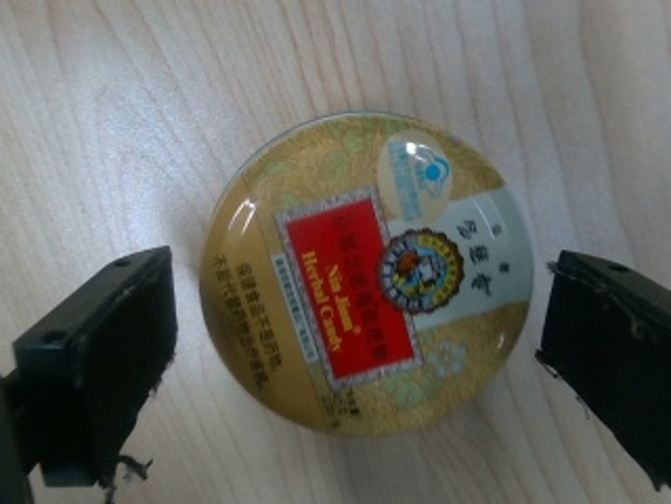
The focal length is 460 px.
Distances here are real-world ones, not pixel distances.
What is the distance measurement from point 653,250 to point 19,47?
0.546 ft

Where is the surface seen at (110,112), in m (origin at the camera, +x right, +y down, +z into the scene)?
(-0.054, -0.034, 0.107)

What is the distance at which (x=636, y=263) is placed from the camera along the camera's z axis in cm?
12.5

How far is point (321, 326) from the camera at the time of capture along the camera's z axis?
0.319 ft

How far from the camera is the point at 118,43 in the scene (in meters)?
0.10

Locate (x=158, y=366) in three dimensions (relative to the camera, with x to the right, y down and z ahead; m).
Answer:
(-0.034, 0.022, 0.084)

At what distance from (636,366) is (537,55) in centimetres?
7.5

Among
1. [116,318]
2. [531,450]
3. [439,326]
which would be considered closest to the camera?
[116,318]

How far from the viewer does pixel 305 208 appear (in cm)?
9.1

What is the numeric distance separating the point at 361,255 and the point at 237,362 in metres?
0.04

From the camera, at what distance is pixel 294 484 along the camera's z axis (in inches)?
5.23

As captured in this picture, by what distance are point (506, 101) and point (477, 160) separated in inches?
1.21

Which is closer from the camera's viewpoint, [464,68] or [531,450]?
[464,68]

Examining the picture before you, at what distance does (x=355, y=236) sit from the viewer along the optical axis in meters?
0.09

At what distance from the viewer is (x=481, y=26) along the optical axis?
108 mm

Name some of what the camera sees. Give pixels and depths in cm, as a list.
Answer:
- round gold tin (370, 274): 9.5 cm

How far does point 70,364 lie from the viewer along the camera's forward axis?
0.06 m

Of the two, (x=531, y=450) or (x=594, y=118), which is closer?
(x=594, y=118)
